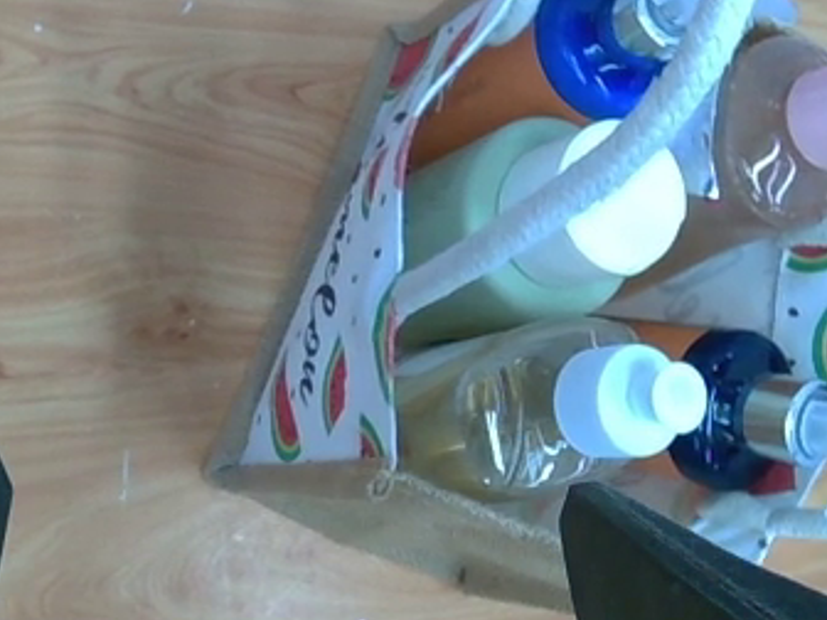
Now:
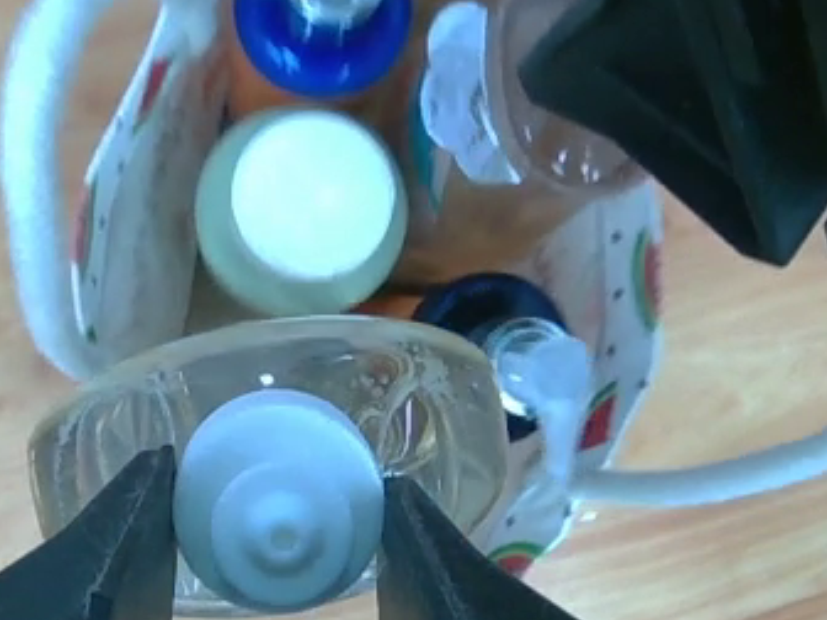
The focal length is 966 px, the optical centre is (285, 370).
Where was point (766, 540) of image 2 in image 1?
out of view
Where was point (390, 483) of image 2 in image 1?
moved
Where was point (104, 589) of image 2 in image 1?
on the gripper
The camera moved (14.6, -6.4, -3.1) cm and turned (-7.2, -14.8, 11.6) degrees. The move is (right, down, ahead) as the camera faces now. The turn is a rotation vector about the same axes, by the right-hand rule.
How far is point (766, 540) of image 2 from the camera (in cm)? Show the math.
In image 1: out of view, so can't triangulate
Estimated depth ≈ 45.4 cm
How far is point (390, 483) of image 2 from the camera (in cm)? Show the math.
In image 1: it moved, so can't triangulate
Estimated depth ≈ 13.5 cm
